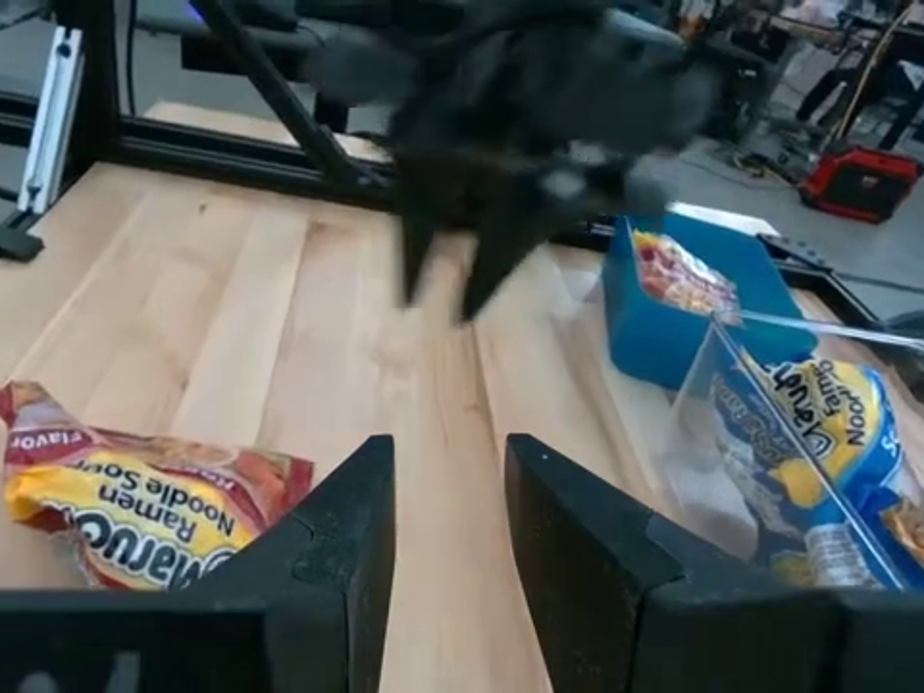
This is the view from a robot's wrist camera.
The blue-and-yellow noodle packet at (923, 551) is on the left or the right of the end effector? Tell me briefly. Answer: Hmm, right.
How far do the arm's fingertips sit from the red-yellow packet at (160, 501) (m)? Tell me briefly. Answer: Estimated at 0.159 meters.
Tell me the along-axis distance from the gripper's tips to the blue-and-yellow noodle packet at (923, 551). Report lengths in m. Tell me briefly. Answer: 0.100 meters ahead.
